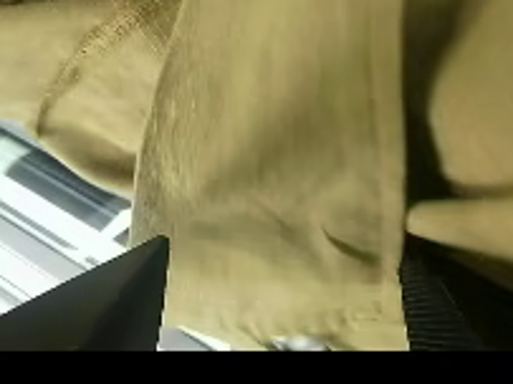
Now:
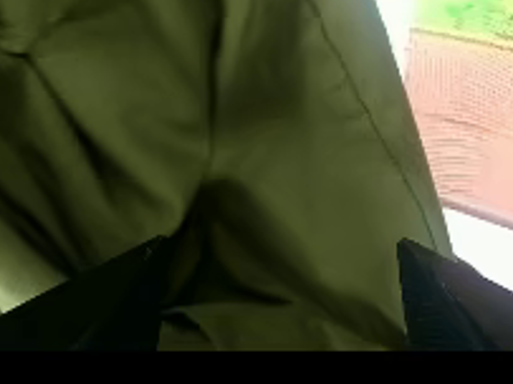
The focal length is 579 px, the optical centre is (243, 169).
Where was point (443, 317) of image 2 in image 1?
on the gripper
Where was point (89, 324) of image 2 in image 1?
on the gripper
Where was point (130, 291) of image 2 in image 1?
on the gripper
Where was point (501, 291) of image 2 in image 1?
on the gripper
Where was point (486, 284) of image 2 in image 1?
on the gripper
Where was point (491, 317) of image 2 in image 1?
on the gripper
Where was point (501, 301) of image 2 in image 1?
on the gripper
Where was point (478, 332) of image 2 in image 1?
on the gripper
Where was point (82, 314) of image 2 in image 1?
on the gripper
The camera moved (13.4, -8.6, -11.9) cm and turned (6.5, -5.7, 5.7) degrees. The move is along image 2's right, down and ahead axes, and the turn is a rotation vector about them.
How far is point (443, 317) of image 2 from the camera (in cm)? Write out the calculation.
Match in image 1: it moves with the camera, so can't triangulate
Estimated depth ≈ 13.2 cm
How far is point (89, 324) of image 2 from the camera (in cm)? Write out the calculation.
Match in image 1: it moves with the camera, so can't triangulate
Estimated depth ≈ 11.3 cm
